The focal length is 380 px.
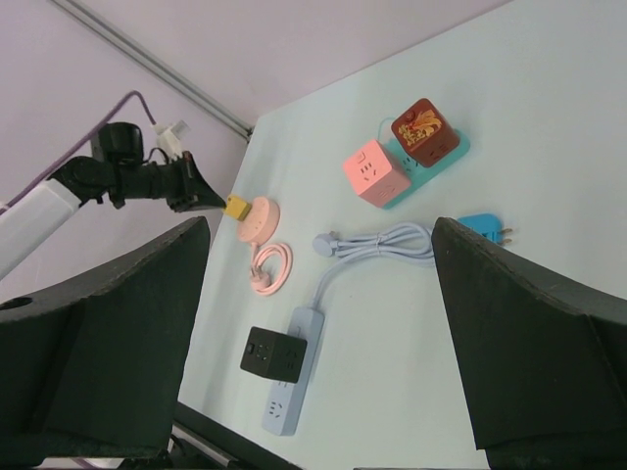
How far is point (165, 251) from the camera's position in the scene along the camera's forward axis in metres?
0.105

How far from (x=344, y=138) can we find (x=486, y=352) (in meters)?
0.633

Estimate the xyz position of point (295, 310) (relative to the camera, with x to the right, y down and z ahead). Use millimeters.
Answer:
(-31, 103, 583)

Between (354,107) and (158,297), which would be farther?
(354,107)

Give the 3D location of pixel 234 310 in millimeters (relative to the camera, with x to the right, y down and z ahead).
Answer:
(-154, 129, 731)

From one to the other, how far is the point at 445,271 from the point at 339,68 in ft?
2.188

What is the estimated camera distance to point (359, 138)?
2.184ft

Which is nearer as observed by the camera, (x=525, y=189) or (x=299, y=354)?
(x=525, y=189)

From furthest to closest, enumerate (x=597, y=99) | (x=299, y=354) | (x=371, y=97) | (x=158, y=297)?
(x=371, y=97) → (x=299, y=354) → (x=597, y=99) → (x=158, y=297)

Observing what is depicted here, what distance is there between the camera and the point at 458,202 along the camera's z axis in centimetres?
47.3

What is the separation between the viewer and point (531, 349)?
0.268 ft

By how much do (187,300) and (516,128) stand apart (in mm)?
467

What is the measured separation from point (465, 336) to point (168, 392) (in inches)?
3.50

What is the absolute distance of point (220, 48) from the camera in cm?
75.0

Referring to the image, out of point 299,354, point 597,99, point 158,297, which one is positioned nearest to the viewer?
point 158,297

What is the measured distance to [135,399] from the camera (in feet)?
0.307

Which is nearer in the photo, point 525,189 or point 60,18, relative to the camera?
point 525,189

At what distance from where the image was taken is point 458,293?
12.1 cm

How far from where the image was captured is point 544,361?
78 millimetres

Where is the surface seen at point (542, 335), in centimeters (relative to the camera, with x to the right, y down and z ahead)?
(4.6, 1.9, 7.8)

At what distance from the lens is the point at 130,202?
86.4 cm

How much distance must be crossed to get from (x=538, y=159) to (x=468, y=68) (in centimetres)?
21.4

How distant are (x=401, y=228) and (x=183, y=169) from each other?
0.400 m
